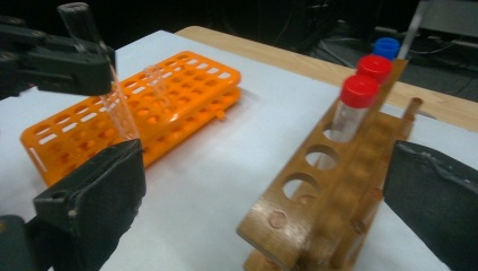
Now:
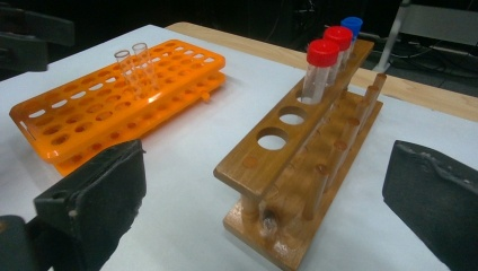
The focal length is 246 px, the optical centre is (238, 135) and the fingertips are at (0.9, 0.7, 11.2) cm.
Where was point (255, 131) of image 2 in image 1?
[280, 178]
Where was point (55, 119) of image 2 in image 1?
[66, 145]
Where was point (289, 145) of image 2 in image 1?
[320, 197]
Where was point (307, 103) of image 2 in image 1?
[337, 140]
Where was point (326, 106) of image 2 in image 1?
[358, 143]
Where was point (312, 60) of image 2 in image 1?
[347, 99]
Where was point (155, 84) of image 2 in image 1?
[168, 103]
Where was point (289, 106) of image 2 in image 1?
[317, 144]
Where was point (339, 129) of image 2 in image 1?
[367, 156]
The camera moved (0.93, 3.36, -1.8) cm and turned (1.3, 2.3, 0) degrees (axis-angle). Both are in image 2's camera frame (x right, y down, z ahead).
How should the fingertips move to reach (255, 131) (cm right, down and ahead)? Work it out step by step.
Match in image 1: (280, 178)
Lens distortion: small
Corrected for the turn = (280, 178) rotated by (-1.3, -2.3, 0) degrees = (270, 183)
Shift in y = 183 − 131 = 52 px
Pixels from centre = 183 − 135 = 48 px
Depth = (focal length × move down − pixels from centre × move ahead) ÷ shift = (246 × 3.36 − 48 × (-1.8)) ÷ 52 = (826.56 − (-86.4)) ÷ 52 = 912.96 ÷ 52 = 17.6 cm
Right of the camera = (x − centre x) × depth ÷ focal length = (255 − 238) × 17.6 ÷ 246 = 1.2 cm
Down from the camera = (y − centre y) × depth ÷ focal length = (131 − 135) × 17.6 ÷ 246 = -0.3 cm
From the fingertips = (right, down, depth) − fingertips = (1.2, -0.3, 17.6) − (0.9, 0.7, 11.2) = (0.3, -1.0, 6.4) cm
If I closed now, would that point be between the fingertips? no
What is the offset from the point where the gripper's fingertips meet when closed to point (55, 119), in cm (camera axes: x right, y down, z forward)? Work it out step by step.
Match in image 1: (66, 145)
Lens distortion: small
Corrected for the turn = (66, 145) rotated by (-1.3, -2.3, 0) degrees = (51, 151)
Shift in y = 151 − 119 = 32 px
Pixels from centre = 151 − 135 = 16 px
Depth = (focal length × move down − pixels from centre × move ahead) ÷ shift = (246 × 3.36 − 16 × (-1.8)) ÷ 32 = (826.56 − (-28.8)) ÷ 32 = 855.36 ÷ 32 = 26.7 cm
Right of the camera ≈ -20.1 cm
Down from the camera ≈ -1.8 cm
From the fingertips = (right, down, depth) − fingertips = (-20.1, -1.8, 26.7) − (0.9, 0.7, 11.2) = (-21.0, -2.5, 15.5) cm
If I closed now, would that point be between the fingertips? no
